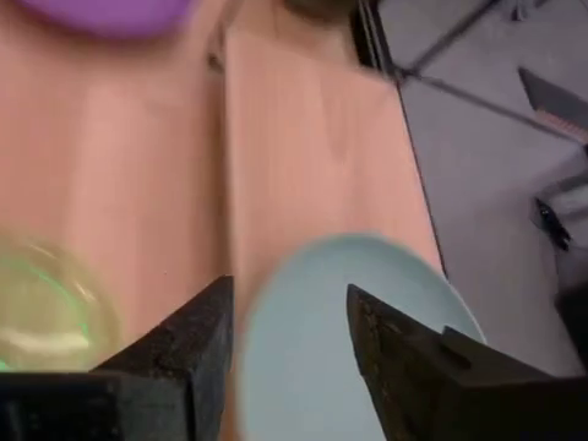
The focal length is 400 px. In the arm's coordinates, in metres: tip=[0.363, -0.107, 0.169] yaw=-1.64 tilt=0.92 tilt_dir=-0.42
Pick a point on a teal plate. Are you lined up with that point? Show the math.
Teal plate: pixel (368, 265)
Going straight down, the gripper lands at: (148, 370)
Error right in the picture: about 0.131 m
Error up in the picture: about 0.069 m
Picture right, in the arm's axes = (cos(yaw), sin(yaw)) = (cos(-1.64), sin(-1.64)) = (-0.069, -0.998)
Picture up, in the arm's axes = (-sin(yaw), cos(yaw)) = (0.998, -0.069)
Move = error right * picture right + error up * picture up = 0.131 * (-0.069, -0.998) + 0.069 * (0.998, -0.069) = (0.060, -0.135) m
Target = tip + move = (0.363, -0.107) + (0.060, -0.135) = (0.423, -0.242) m
Length of the move = sqrt(0.060^2 + (-0.135)^2) = 0.148 m
Lined up (within 0.02 m)? 0.148 >= 0.02, so no
